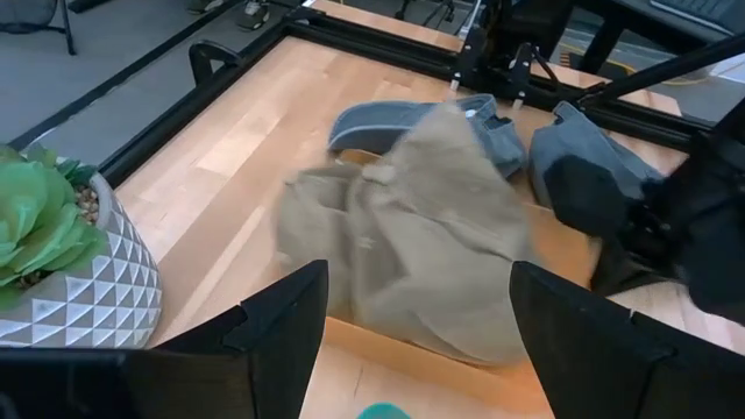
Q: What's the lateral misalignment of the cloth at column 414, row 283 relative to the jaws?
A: The off-center distance of the cloth at column 414, row 283 from the gripper centerline is 1.7 cm right.
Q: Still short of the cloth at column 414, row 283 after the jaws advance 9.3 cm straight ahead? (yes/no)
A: Yes
